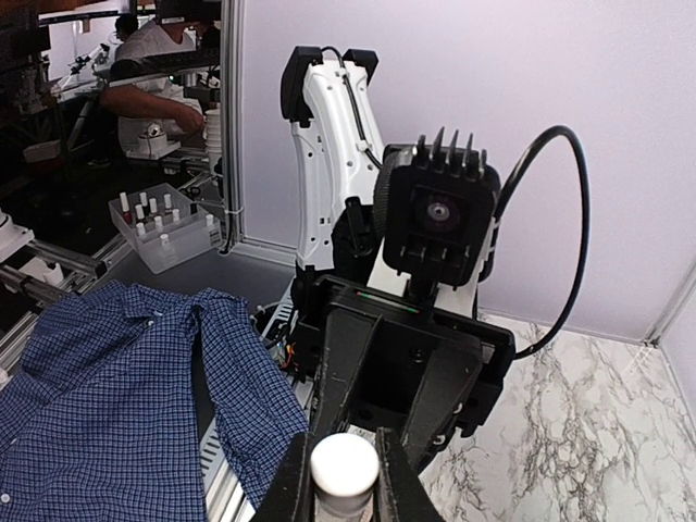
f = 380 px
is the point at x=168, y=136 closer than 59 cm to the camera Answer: No
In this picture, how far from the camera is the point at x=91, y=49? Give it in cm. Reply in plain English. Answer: The z-distance from the camera to the point at x=91, y=49 is 262 cm.
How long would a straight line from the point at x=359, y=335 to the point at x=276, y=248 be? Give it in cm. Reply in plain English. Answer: The estimated distance from the point at x=276, y=248 to the point at x=359, y=335 is 66 cm.
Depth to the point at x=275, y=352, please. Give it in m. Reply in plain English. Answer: The point at x=275, y=352 is at a depth of 0.54 m.
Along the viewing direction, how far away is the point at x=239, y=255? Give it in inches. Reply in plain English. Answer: The distance from the camera to the point at x=239, y=255 is 30 in.
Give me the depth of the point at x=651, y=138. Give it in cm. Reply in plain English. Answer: The estimated depth of the point at x=651, y=138 from the camera is 49 cm.
